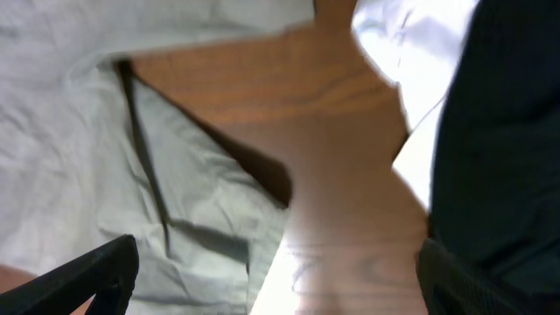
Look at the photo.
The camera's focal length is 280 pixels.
Q: Needed: the hand-frame displacement taking the fingertips to the white cloth @ column 411, row 52.
A: right: 138 millimeters, then up: 47 millimeters, then forward: 241 millimeters
Q: Give the lateral move that would center the gripper on the shorts @ column 104, row 175.
A: left: 220 millimeters
Q: Hey, is the black garment @ column 507, row 131 within 700 millimeters of your fingertips right now? Write 1 for yes and 0 for no.
A: 1
Q: How far past the fingertips, in the pointing direction, is the shorts @ column 104, row 175?
A: approx. 240 millimeters
